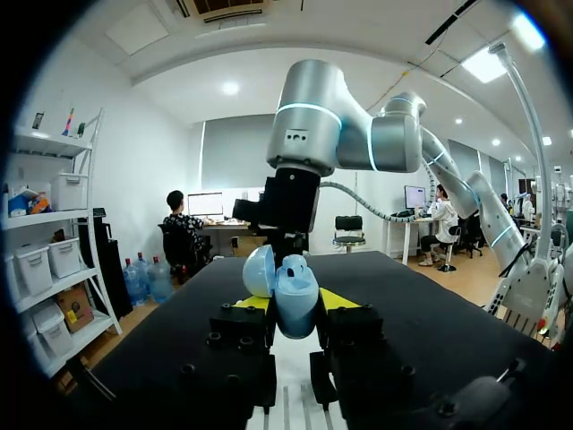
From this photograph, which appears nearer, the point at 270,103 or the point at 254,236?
the point at 254,236

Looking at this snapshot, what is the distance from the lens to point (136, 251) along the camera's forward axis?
158.3cm

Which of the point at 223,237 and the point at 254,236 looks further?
the point at 223,237

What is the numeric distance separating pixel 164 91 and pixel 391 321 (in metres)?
2.855

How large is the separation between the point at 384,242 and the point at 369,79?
2.344 m

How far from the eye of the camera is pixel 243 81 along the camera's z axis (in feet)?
5.847

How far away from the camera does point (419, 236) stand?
9.251 ft

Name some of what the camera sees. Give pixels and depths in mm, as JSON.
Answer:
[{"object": "case", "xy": [295, 300], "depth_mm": 97}]

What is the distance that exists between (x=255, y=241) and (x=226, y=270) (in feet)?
2.973

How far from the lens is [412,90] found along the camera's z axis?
169.2 centimetres

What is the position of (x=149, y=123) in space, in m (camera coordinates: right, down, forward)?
(-1.899, -1.247, 1.673)

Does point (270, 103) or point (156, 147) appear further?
point (270, 103)

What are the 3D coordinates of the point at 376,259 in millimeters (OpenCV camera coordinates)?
(296, 148, 636)

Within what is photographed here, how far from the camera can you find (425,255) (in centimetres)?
222.3

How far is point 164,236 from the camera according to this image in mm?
1680

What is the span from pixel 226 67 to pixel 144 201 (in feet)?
6.003

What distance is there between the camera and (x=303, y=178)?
0.224 metres

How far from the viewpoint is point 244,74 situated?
65.47 inches
